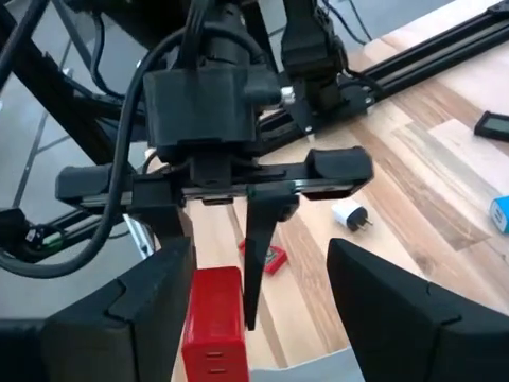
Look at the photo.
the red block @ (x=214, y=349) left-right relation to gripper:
Left.
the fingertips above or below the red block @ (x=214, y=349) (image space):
Above.
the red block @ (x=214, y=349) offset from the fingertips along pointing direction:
0.015 m.
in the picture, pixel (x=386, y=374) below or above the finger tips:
Below.
